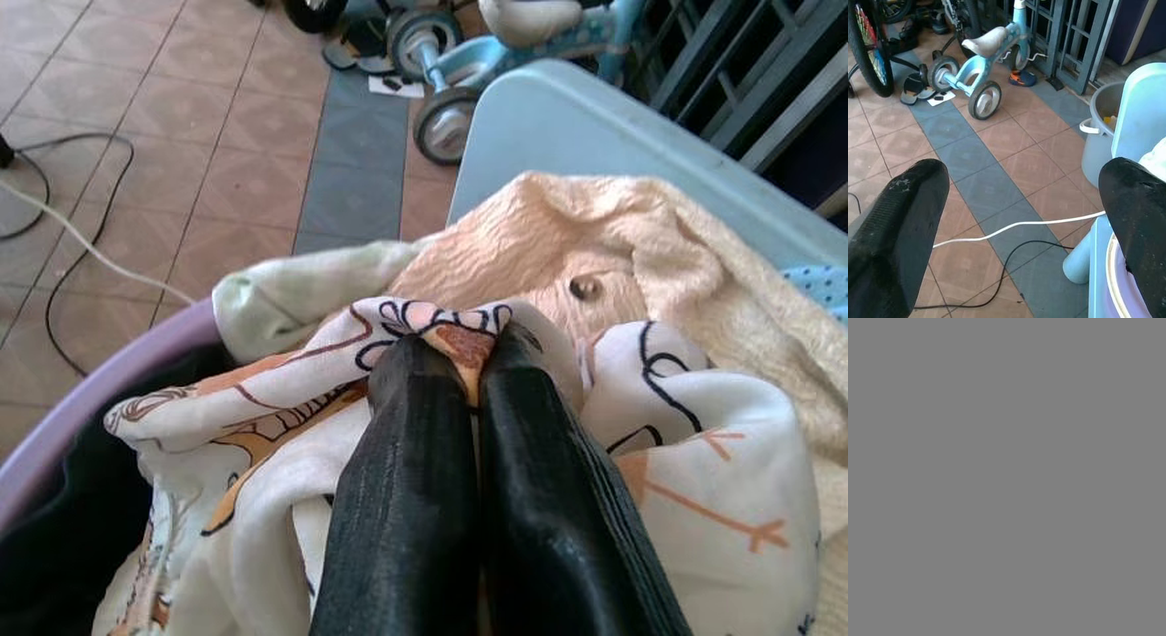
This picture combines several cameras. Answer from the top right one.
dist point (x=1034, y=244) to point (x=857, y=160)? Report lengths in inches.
29.6 in
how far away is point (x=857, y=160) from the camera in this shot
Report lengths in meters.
1.058 m
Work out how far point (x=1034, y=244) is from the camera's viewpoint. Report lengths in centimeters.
88.1 cm
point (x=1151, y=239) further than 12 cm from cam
No
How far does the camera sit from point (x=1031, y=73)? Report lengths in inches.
53.9 in
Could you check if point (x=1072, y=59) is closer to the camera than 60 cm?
No
